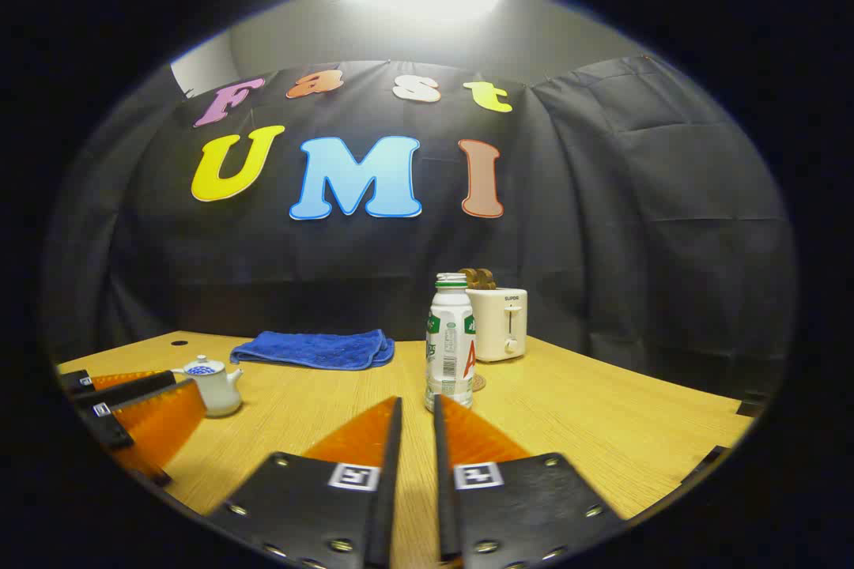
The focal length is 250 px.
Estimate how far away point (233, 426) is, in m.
0.20
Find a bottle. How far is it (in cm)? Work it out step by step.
Location: (449, 321)
Edges: (426, 341), (474, 342)
Size in pixels = sqrt((474 - 426)**2 + (342 - 341)**2) = 48 px
Actual size ~ 5.7 cm
Distance = focal length * actual size / size in pixels = 250 * 5.7 / 48 = 29.7 cm
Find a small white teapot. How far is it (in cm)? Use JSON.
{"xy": [217, 378], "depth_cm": 21.4}
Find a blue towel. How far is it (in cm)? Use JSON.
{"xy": [315, 350], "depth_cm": 48.2}
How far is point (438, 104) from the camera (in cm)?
67.6
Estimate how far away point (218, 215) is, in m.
0.55
